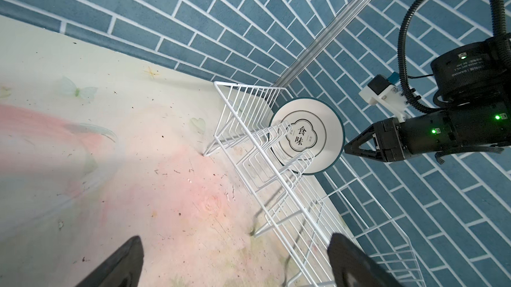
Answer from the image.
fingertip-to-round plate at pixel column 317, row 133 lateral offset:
right by 19.5 centimetres
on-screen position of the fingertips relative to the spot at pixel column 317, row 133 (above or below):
below
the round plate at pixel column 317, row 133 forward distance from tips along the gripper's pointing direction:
33.0 centimetres
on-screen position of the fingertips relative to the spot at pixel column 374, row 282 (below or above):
above
